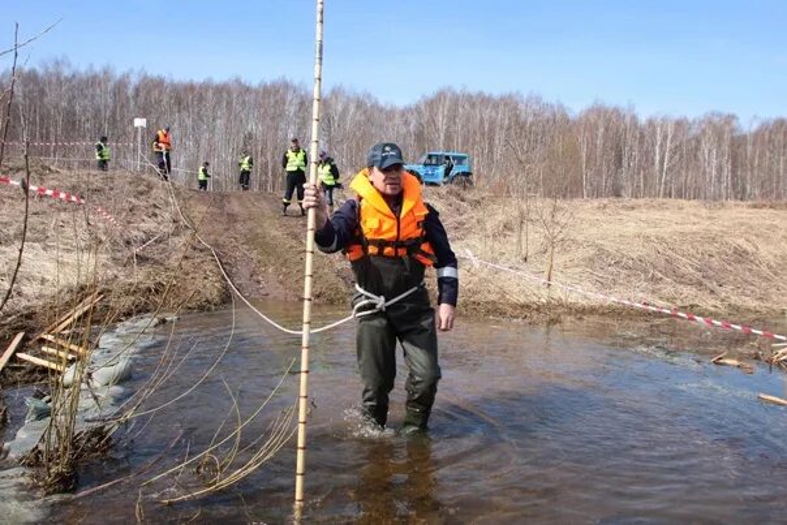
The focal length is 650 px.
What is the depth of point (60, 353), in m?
5.773
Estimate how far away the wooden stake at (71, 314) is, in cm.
401.6
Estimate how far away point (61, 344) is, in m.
3.943
